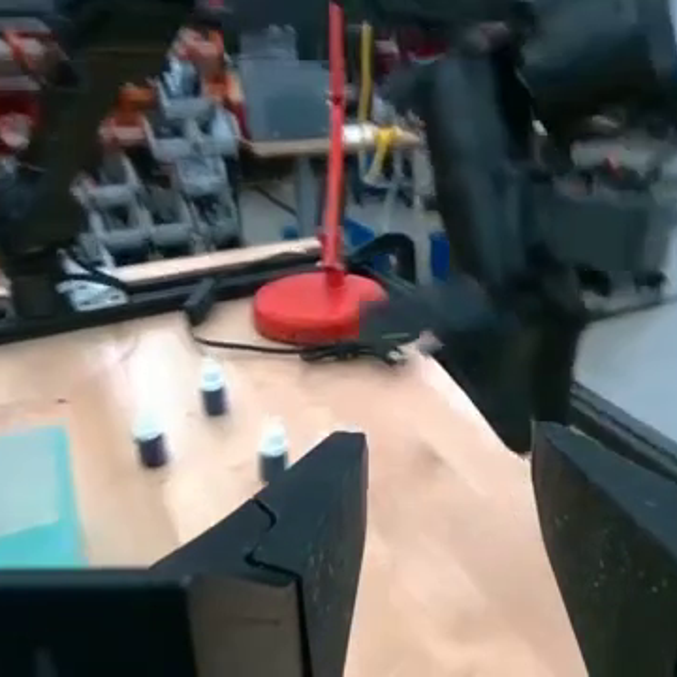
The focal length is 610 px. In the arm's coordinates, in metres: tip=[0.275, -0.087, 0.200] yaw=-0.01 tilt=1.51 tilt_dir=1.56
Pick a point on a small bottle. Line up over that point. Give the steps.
Small bottle: pixel (211, 386)
Spot straight below the gripper: below the picture
Gap right in the picture ≈ -0.162 m
Gap up in the picture ≈ 0.342 m
Picture right, in the arm's axes = (cos(yaw), sin(yaw)) = (cos(-0.01), sin(-0.01)) = (1.000, -0.010)
Picture up, in the arm's axes = (-sin(yaw), cos(yaw)) = (0.010, 1.000)
Move = gap right · picture right + gap up · picture up = -0.162 · (1.000, -0.010) + 0.342 · (0.010, 1.000) = (-0.159, 0.344) m
New position = tip + move = (0.275, -0.087) + (-0.159, 0.344) = (0.116, 0.257) m
Length of the move = √((-0.159)² + 0.344²) = 0.379 m
Lined up before the move (within 0.02 m)? 0.379 ≥ 0.02, so no
